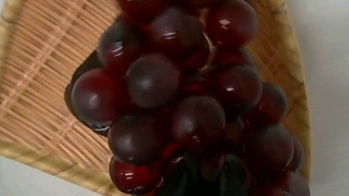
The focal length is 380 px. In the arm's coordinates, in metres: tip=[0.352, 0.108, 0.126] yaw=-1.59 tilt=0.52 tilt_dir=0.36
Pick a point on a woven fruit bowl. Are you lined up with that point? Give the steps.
Woven fruit bowl: pixel (47, 36)
Spot straight below the gripper: (205, 170)
Offset right in the image ≈ -0.128 m
Offset up in the image ≈ 0.033 m
Image right, in the arm's axes = (cos(yaw), sin(yaw)) = (cos(-1.59), sin(-1.59)) = (-0.019, -1.000)
Image up, in the arm's axes = (-sin(yaw), cos(yaw)) = (1.000, -0.019)
Move = offset right · image right + offset up · image up = -0.128 · (-0.019, -1.000) + 0.033 · (1.000, -0.019) = (0.035, 0.127) m
Target = tip + move = (0.352, 0.108) + (0.035, 0.127) = (0.387, 0.235) m
Distance to move = √(0.035² + 0.127²) = 0.132 m
Lined up (within 0.02 m)? 0.132 ≥ 0.02, so no
